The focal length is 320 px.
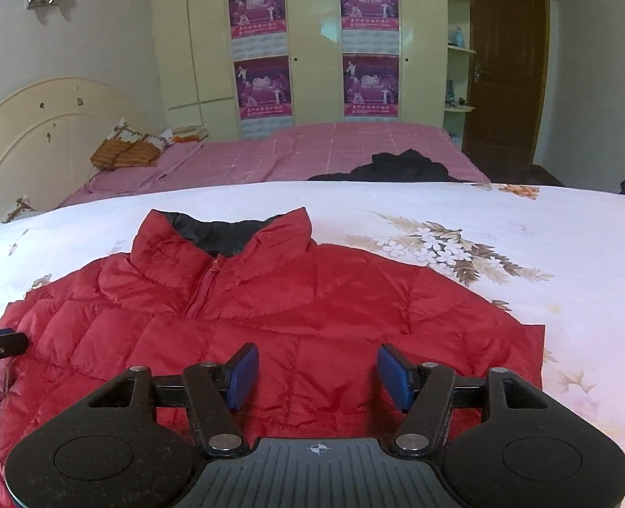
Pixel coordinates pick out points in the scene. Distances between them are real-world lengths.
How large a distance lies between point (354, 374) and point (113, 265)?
0.813 ft

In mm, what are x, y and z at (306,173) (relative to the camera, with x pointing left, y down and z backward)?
(21, -289, -1126)

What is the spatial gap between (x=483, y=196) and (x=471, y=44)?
246.1 centimetres

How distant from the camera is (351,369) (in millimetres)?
185

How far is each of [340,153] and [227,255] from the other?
3.606ft

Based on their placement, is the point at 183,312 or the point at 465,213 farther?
the point at 465,213

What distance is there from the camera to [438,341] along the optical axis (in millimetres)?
197

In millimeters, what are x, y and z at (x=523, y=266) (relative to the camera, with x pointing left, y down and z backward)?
(-219, 10, -280)

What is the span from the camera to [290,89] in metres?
1.966

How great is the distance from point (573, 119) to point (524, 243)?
107.13 inches

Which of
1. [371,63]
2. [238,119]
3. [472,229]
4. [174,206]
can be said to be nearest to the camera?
[472,229]

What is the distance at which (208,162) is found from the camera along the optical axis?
146.3cm

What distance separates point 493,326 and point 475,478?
19.2 cm

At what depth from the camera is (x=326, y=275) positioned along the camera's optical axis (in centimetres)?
26.3

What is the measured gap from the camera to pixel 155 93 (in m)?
1.855

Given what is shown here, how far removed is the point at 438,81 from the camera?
1.854m

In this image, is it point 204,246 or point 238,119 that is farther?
point 238,119

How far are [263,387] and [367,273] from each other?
134 mm

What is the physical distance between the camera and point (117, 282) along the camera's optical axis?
25.6cm

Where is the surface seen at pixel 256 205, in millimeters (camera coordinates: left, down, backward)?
(72, -63, -403)

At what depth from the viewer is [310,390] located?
0.174m

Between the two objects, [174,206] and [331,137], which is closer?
[174,206]

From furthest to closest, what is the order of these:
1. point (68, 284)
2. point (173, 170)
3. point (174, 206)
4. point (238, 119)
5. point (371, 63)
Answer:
point (238, 119) → point (371, 63) → point (173, 170) → point (174, 206) → point (68, 284)
